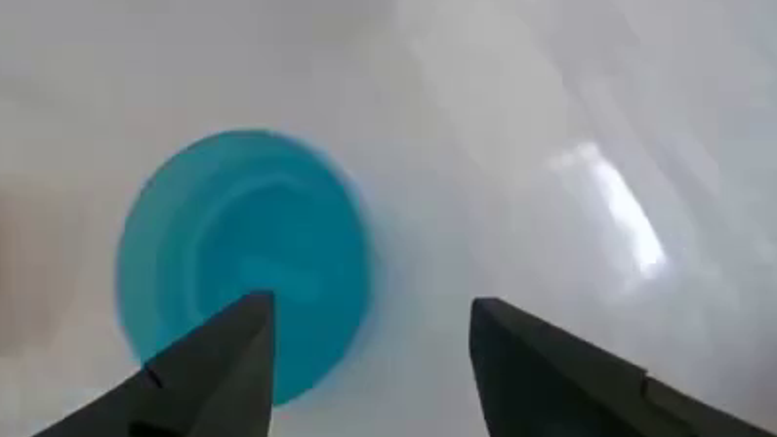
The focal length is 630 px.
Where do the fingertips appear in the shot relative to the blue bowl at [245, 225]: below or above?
below
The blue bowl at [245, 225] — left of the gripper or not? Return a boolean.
true
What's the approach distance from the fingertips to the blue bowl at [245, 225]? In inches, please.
7.3 inches
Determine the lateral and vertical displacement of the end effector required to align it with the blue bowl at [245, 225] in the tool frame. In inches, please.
left 1.7 inches; down 2.2 inches
